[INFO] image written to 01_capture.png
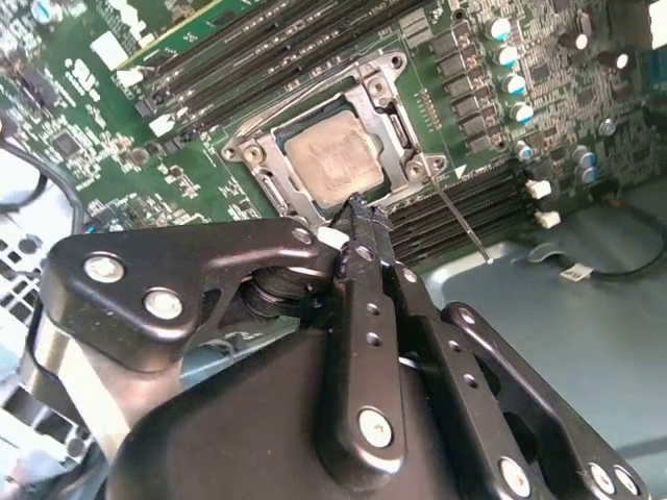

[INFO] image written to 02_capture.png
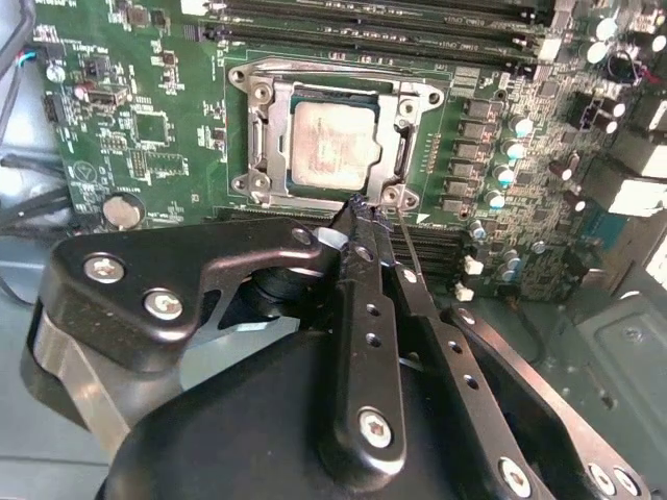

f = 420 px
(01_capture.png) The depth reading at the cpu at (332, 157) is 20.8 centimeters.
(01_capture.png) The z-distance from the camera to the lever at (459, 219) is 23.0 centimeters.
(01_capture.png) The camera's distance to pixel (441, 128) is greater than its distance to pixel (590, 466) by 12.9 centimeters.
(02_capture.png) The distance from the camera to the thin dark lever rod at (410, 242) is 23.4 centimeters.
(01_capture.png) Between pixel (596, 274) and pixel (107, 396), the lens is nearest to pixel (107, 396).
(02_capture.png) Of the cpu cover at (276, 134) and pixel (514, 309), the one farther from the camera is pixel (514, 309).
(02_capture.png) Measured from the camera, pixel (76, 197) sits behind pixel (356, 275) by 12.2 centimeters.
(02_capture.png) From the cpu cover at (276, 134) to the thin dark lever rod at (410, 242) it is 9.4 centimeters.
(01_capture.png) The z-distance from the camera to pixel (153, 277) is 7.4 centimeters.
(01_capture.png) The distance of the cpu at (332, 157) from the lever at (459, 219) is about 7.9 centimeters.
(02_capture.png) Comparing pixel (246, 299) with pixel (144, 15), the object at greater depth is pixel (144, 15).
